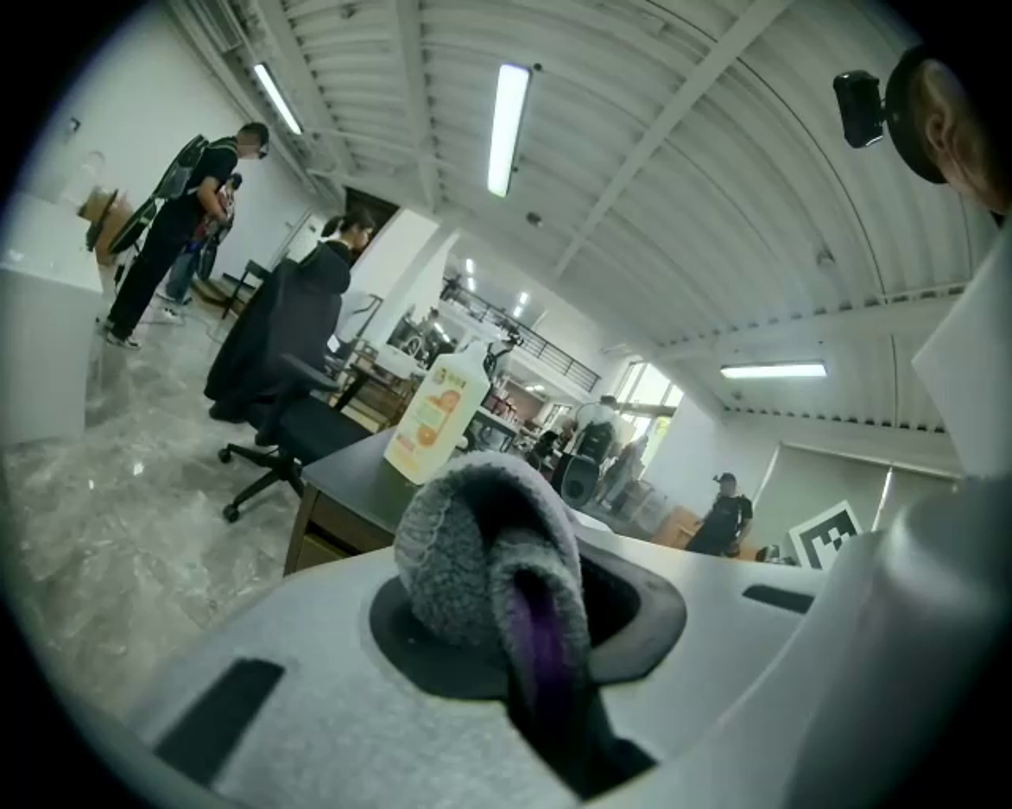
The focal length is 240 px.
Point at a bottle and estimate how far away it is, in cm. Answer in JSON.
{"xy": [451, 394], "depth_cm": 39.5}
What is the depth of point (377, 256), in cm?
290.1
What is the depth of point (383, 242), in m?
2.856
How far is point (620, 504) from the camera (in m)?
4.412
